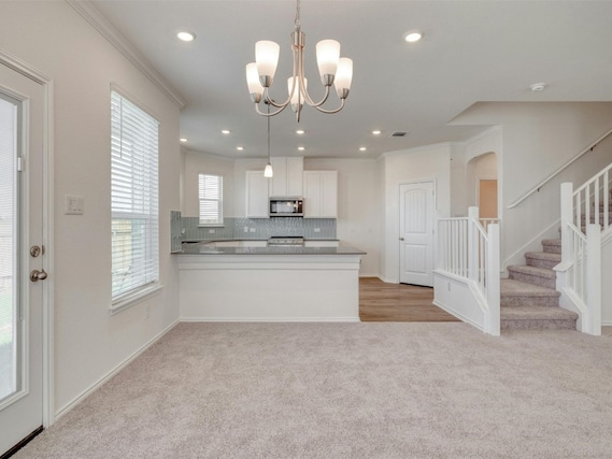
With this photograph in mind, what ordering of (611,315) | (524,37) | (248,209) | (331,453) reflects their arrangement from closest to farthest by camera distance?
(331,453) < (524,37) < (611,315) < (248,209)

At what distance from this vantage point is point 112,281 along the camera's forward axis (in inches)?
92.4

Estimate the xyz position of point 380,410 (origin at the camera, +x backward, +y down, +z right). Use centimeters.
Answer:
(-196, 113, 46)

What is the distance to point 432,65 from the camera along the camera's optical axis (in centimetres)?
290

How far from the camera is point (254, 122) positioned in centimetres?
439

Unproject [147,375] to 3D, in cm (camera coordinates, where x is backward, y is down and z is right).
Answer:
(-235, 114, -123)

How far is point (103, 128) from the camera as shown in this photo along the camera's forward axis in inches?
87.6

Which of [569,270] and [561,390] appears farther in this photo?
[569,270]

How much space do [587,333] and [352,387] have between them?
9.55 ft

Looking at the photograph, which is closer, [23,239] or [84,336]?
[23,239]

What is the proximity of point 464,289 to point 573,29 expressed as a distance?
270 cm

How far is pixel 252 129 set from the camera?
15.5 feet

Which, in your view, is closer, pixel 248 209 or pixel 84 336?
pixel 84 336

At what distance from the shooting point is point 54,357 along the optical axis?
1778mm

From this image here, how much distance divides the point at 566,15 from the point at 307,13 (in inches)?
71.5

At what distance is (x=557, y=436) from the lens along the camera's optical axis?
1752 millimetres

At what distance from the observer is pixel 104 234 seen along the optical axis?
2247 millimetres

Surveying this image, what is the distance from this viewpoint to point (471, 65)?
2910mm

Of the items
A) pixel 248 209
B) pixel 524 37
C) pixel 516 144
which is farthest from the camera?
pixel 248 209

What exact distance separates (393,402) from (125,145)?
2.81 meters

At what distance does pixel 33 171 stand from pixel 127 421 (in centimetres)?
153

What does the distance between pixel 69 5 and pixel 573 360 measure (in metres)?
4.63

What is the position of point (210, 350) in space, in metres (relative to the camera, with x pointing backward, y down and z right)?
(-2.85, 1.13, -0.90)
